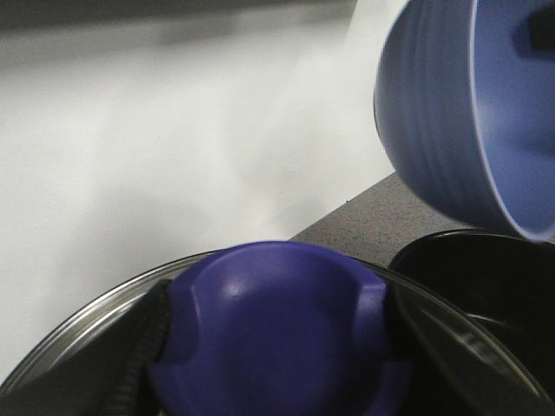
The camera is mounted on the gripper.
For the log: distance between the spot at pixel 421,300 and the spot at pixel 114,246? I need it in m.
Approx. 0.301 m

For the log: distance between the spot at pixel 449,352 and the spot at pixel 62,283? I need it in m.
Approx. 0.320 m

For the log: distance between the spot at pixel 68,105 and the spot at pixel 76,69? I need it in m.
Approx. 0.024 m

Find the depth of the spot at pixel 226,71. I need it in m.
Approx. 0.363 m

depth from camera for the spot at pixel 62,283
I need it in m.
Approx. 0.330 m

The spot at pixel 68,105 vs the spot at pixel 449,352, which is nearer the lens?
The spot at pixel 449,352

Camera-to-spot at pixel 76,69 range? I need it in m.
Approx. 0.277 m

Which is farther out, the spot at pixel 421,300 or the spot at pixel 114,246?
The spot at pixel 114,246

